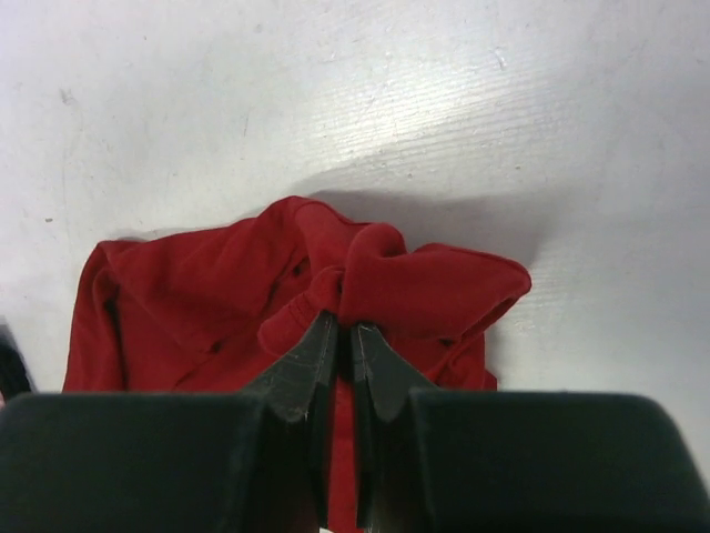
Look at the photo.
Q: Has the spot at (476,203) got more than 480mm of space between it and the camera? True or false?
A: false
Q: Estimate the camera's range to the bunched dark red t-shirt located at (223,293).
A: 321mm
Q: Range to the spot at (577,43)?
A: 206mm
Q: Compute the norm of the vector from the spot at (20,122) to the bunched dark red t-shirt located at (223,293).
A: 272mm
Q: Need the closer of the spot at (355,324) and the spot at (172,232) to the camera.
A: the spot at (355,324)
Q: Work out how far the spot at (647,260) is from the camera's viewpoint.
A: 221mm
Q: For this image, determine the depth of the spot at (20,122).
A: 398mm
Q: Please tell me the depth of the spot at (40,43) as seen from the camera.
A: 357mm
